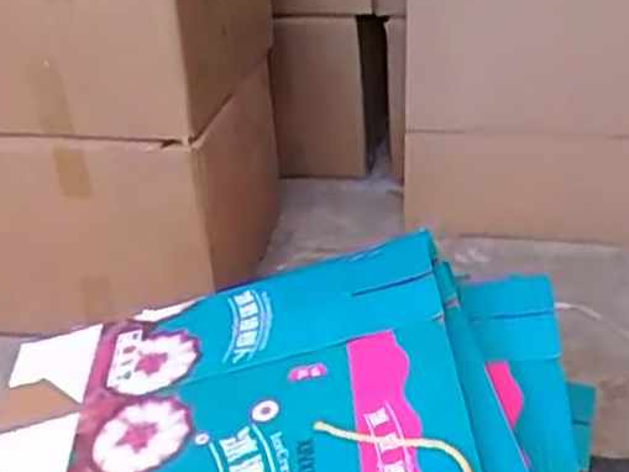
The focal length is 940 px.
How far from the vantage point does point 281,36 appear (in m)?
1.828

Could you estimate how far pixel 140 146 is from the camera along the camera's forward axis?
1249 millimetres

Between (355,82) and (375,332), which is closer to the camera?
(375,332)

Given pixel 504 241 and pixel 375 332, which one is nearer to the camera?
pixel 375 332

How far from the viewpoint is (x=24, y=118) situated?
1.260m

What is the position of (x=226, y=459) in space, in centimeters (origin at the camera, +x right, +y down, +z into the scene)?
(-7.5, 19.3, 82.3)

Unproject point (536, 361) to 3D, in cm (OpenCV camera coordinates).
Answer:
(21.4, 12.1, 89.4)

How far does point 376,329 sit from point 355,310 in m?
0.047

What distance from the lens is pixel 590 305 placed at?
1.374 m

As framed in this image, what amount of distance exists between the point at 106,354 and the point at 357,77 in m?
0.952

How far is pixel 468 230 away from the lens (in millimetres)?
1664

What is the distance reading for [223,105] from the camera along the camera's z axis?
1.380 m

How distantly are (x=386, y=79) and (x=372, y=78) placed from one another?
0.165ft

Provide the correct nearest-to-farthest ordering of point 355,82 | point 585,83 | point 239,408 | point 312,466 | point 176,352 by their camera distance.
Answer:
point 312,466
point 239,408
point 176,352
point 585,83
point 355,82

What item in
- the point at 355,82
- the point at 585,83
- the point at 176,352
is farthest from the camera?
the point at 355,82

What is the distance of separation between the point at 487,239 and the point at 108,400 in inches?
33.37

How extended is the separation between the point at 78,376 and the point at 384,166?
0.929 metres

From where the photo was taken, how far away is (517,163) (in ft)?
5.245

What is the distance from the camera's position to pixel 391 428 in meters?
0.791

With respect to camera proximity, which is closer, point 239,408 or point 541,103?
point 239,408

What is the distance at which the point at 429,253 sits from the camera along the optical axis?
0.977 metres

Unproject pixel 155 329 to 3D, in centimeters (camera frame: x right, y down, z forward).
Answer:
(-16.8, 9.9, 101.0)

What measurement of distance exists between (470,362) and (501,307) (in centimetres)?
13.7
